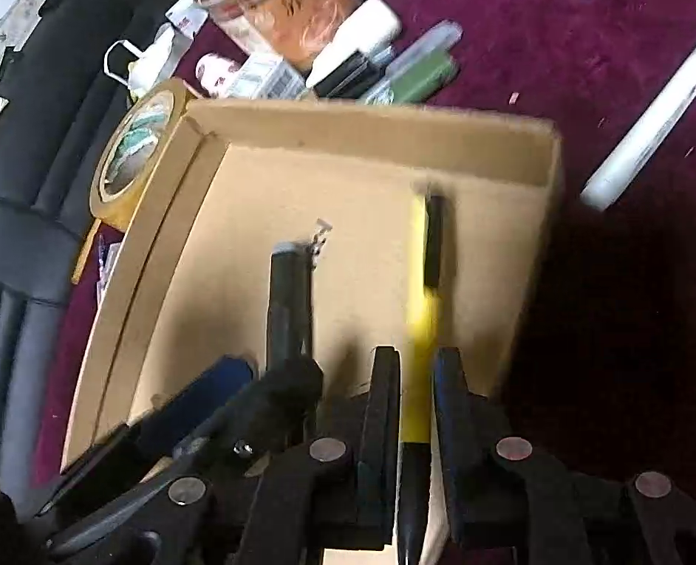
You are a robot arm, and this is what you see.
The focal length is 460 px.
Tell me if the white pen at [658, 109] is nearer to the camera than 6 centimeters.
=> no
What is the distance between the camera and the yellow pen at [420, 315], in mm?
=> 154 millimeters
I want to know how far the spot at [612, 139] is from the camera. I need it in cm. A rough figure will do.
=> 15 centimeters
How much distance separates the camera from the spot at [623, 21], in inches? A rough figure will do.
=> 6 inches
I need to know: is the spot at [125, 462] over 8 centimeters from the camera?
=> yes
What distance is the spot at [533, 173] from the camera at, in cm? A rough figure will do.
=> 15 centimeters
